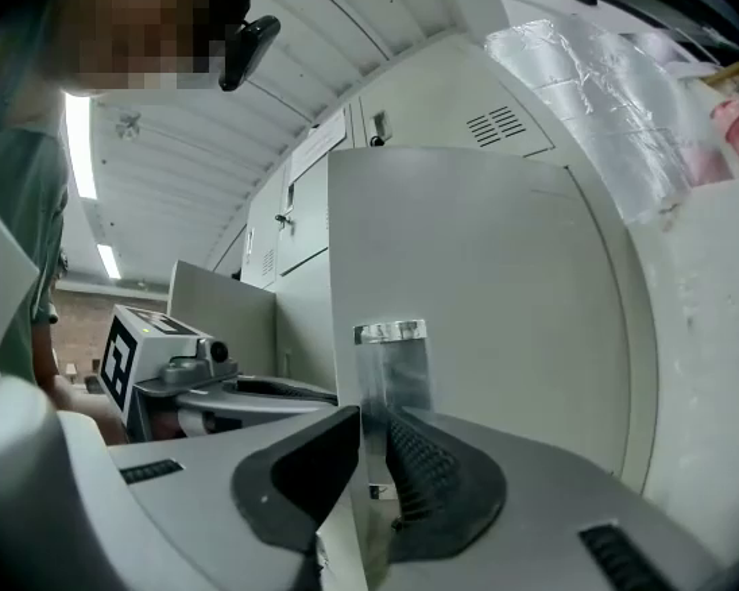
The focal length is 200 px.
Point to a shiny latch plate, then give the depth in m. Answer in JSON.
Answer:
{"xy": [390, 359], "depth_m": 0.114}

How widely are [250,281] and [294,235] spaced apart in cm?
28.3

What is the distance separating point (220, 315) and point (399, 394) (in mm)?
355

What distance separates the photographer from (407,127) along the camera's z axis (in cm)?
29.1

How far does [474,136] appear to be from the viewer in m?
0.219

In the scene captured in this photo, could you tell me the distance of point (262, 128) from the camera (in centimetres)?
123.8

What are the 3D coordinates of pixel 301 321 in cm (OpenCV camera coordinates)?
(-13.3, 5.1, 38.6)

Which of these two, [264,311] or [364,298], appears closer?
[364,298]

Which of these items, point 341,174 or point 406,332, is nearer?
point 406,332

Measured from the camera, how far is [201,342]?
0.142 metres

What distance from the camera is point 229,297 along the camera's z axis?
0.347m

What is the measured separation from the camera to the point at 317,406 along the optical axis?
11.2cm

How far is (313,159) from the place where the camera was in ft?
1.505

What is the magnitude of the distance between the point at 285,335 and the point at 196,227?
281.1cm

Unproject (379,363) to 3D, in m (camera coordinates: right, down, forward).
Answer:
(0.006, 0.040, 0.114)

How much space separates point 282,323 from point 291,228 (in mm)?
225

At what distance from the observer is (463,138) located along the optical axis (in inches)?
9.02

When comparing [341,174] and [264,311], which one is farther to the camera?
[264,311]

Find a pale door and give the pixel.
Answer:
(491, 284)
